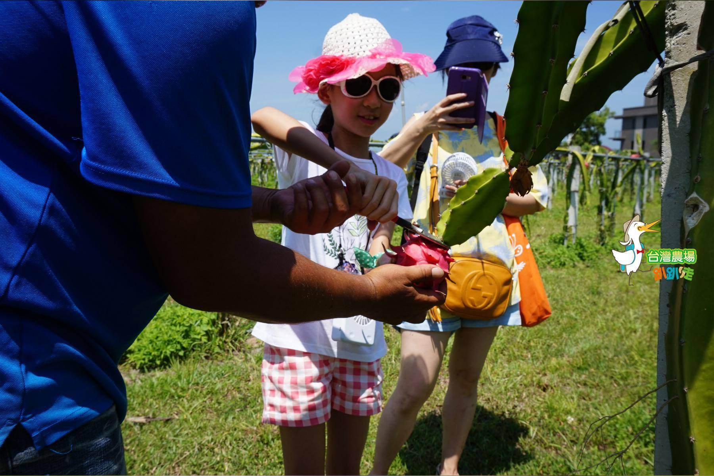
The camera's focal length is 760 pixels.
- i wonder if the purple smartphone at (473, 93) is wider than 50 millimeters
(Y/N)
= Y
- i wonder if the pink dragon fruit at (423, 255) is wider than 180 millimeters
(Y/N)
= N
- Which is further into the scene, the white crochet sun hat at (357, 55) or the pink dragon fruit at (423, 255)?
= white crochet sun hat
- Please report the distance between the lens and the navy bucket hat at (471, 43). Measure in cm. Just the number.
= 188
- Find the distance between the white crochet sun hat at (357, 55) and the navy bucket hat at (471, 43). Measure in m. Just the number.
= 0.37
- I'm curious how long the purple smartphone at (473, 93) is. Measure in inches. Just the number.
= 7
